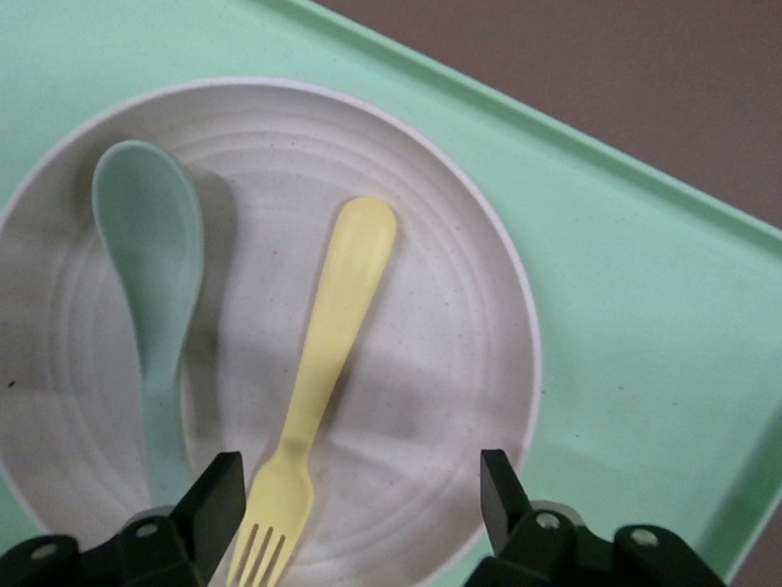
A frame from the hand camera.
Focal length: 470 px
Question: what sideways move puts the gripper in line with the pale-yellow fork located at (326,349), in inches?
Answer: 0.6 in to the left

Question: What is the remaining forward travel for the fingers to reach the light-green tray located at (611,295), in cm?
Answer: 2.6 cm

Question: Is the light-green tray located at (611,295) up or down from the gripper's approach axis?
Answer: up

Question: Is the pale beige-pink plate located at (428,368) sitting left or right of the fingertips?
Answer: right

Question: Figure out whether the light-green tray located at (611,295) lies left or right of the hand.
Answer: right

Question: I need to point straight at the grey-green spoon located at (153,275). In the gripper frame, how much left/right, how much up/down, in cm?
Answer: 7.8 cm to the left / 6.5 cm up

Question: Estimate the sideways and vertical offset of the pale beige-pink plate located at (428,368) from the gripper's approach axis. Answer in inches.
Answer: 1.0 in to the right / 1.1 in up

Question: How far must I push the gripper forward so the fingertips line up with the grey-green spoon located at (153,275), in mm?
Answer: 18 mm

